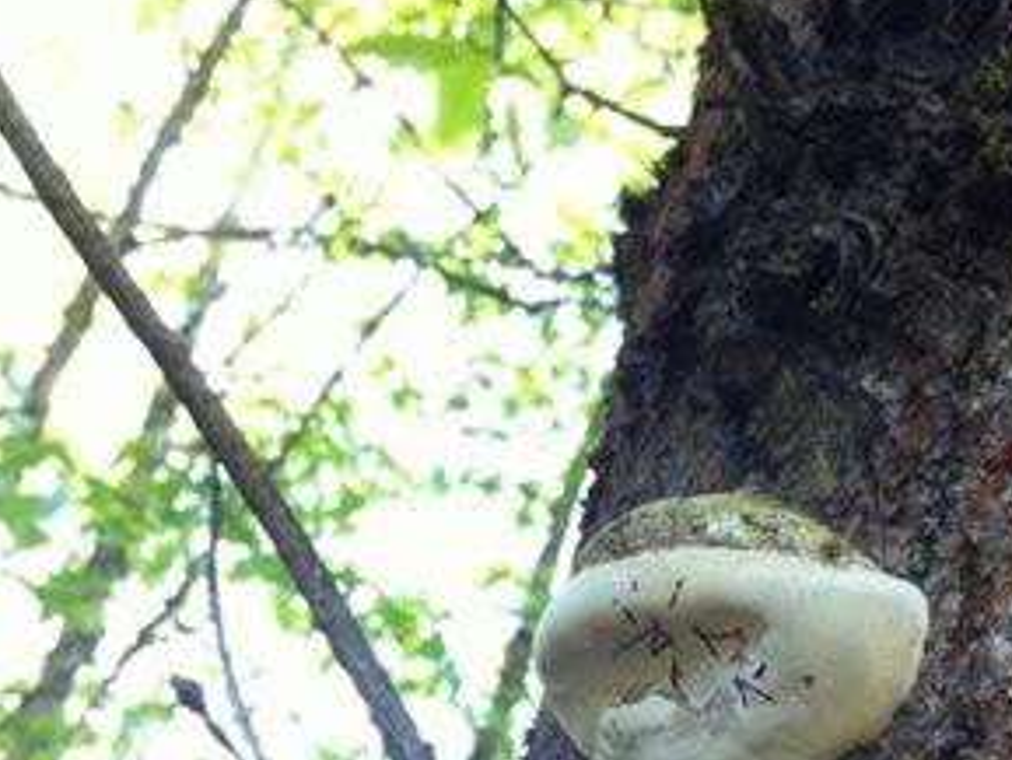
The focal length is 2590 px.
teleop here, will the green leaf at (446, 71) fit between the pads at 0.13 m open?
Yes.
Please tell me the depth of the green leaf at (446, 71) as seen from the camera.
1.51 m.
